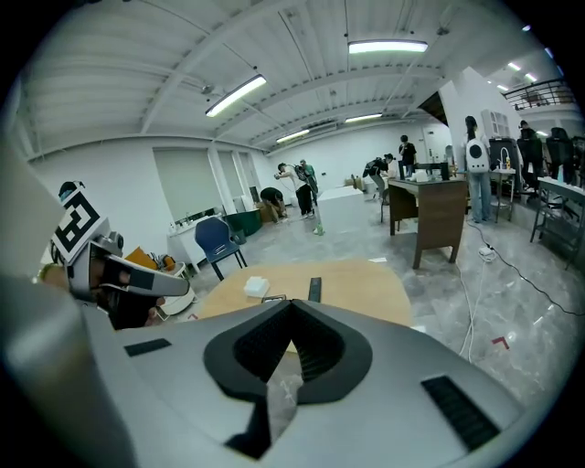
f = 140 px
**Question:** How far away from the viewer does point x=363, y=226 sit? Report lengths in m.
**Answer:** approximately 2.05 m

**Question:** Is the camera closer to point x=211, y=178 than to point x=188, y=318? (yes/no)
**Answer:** no

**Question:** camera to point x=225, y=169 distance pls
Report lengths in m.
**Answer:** approximately 3.73 m

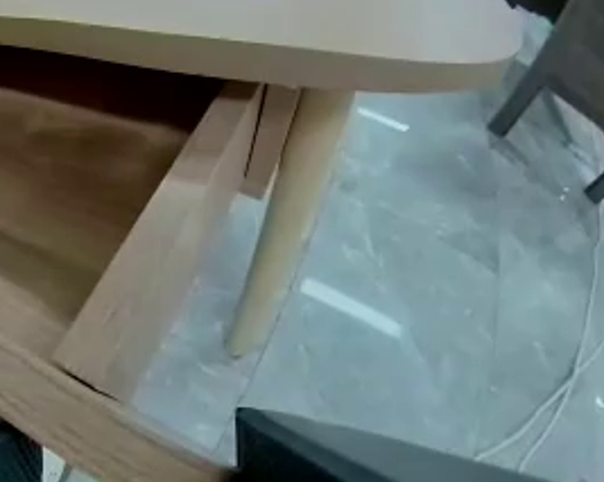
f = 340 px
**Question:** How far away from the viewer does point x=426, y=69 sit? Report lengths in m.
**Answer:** approximately 0.13 m

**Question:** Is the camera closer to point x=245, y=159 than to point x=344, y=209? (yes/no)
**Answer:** yes

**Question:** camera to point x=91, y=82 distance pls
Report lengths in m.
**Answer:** approximately 0.17 m

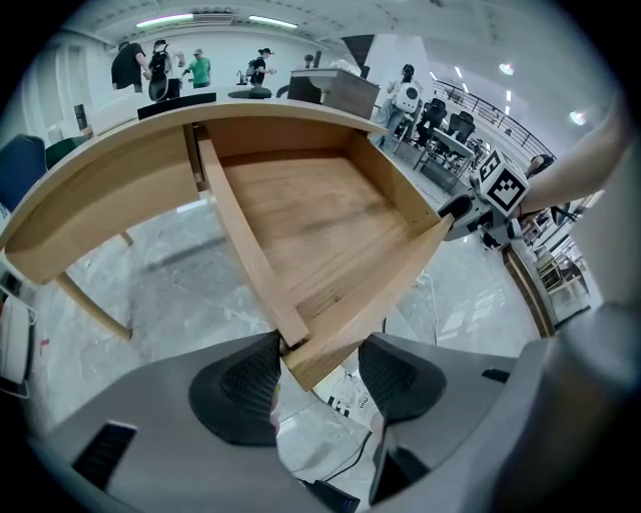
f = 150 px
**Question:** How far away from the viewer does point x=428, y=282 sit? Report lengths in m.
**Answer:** approximately 0.65 m

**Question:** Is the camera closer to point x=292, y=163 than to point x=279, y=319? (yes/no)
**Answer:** no

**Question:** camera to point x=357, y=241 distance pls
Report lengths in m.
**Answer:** approximately 0.23 m

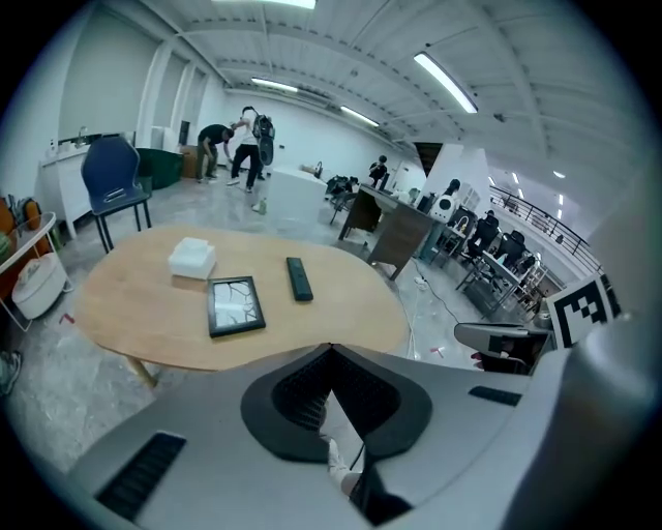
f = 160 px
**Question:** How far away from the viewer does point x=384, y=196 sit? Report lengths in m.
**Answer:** approximately 1.26 m

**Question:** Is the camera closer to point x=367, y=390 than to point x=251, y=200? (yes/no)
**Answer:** yes

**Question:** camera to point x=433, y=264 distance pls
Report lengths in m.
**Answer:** approximately 2.77 m

